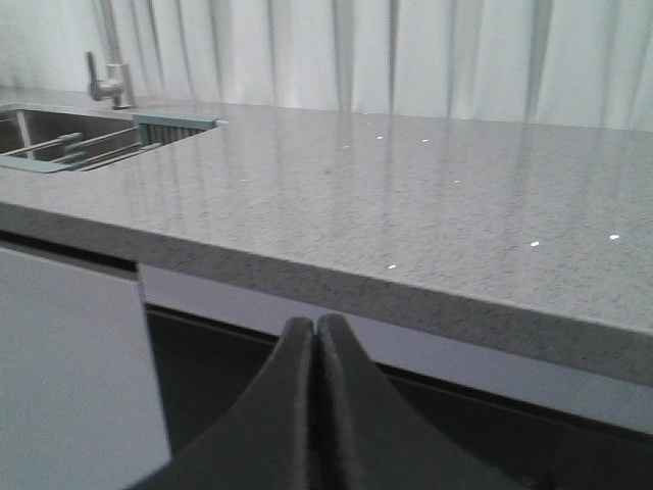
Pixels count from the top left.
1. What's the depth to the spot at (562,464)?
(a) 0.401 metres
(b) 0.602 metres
a
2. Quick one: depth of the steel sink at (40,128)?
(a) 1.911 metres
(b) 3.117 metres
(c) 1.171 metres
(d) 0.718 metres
c
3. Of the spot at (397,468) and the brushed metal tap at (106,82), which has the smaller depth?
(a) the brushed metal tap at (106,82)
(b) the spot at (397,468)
b
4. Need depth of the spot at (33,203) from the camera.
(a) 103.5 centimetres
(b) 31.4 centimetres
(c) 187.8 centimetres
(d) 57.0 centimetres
d
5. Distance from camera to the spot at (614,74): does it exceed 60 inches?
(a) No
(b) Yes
a
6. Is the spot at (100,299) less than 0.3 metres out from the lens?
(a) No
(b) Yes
a
